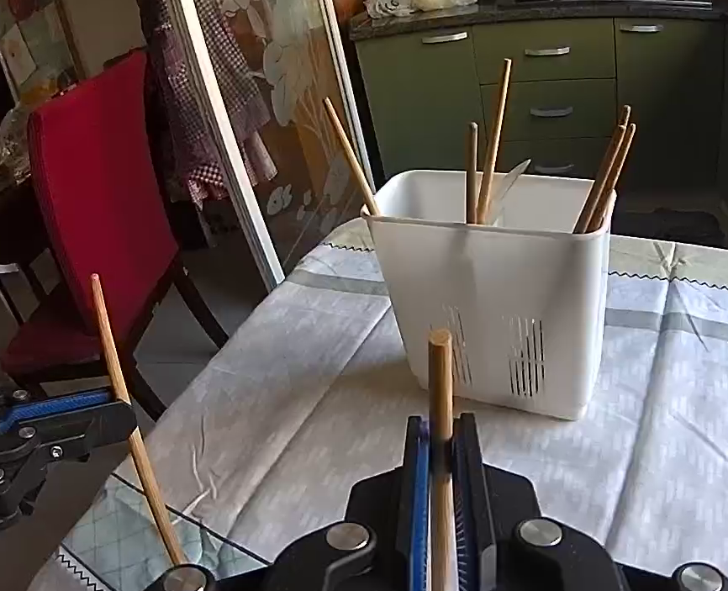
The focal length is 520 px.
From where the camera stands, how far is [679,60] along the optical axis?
4.434 ft

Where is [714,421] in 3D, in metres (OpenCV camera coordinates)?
(0.242, 0.088, 0.293)

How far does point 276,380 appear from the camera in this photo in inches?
17.59

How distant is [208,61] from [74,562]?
858mm

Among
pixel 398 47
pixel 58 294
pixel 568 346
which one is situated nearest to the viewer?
pixel 568 346

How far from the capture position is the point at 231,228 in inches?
88.48

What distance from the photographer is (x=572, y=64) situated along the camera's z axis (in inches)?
58.45

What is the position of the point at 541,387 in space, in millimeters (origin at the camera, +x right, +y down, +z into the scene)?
(117, 61, 324)

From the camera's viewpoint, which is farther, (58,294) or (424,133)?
(424,133)

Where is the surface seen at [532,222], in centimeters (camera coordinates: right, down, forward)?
(10.2, -4.5, 30.3)

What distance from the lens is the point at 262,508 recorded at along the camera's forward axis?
34.3cm

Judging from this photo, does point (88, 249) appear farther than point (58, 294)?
No

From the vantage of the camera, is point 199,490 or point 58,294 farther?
point 58,294

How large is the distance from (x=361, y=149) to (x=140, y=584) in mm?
1638

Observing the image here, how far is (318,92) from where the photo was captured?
144.1 cm

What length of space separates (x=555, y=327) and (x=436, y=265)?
0.078m

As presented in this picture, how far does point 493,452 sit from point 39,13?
3.475 metres

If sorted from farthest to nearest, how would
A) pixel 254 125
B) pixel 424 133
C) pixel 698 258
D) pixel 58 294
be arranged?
pixel 424 133
pixel 58 294
pixel 254 125
pixel 698 258

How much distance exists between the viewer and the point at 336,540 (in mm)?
77

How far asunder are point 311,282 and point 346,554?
49.0 cm

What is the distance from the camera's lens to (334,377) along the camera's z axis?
432 mm

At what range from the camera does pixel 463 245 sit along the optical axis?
279 mm

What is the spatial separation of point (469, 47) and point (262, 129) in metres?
0.831
